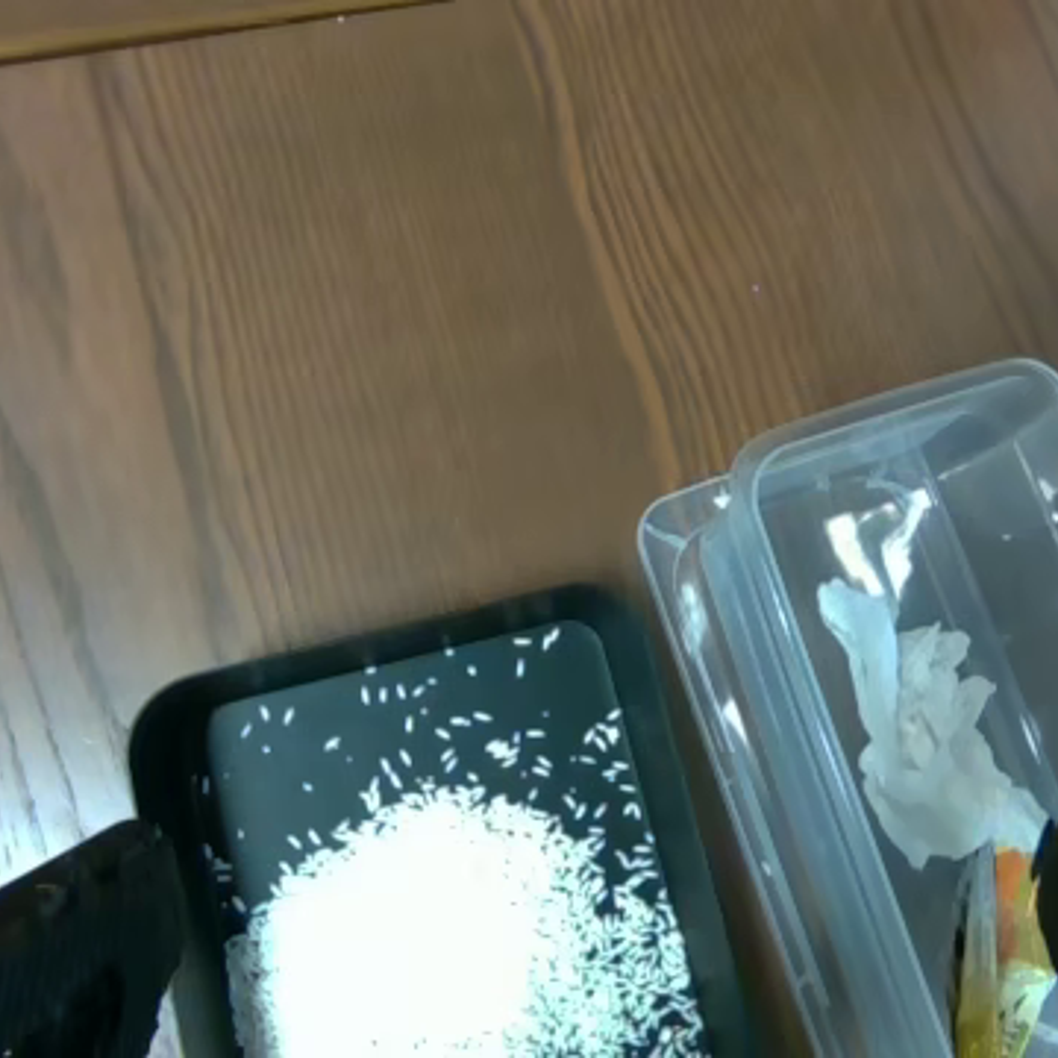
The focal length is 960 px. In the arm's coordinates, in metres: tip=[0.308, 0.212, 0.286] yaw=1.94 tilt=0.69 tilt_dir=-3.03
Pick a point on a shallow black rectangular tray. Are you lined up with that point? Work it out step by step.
Shallow black rectangular tray: pixel (216, 827)
Spot straight below the gripper: (442, 768)
Error right in the picture: about -0.083 m
Error up in the picture: about -0.023 m
Picture right, in the arm's axes = (cos(yaw), sin(yaw)) = (cos(1.94), sin(1.94)) = (-0.361, 0.933)
Picture up, in the arm's axes = (-sin(yaw), cos(yaw)) = (-0.933, -0.361)
Move = error right * picture right + error up * picture up = -0.083 * (-0.361, 0.933) + (-0.023) * (-0.933, -0.361) = (0.051, -0.069) m
Target = tip + move = (0.308, 0.212) + (0.051, -0.069) = (0.359, 0.143) m
Length of the move = sqrt(0.051^2 + (-0.069)^2) = 0.086 m
Lined up (within 0.02 m)? 0.086 >= 0.02, so no
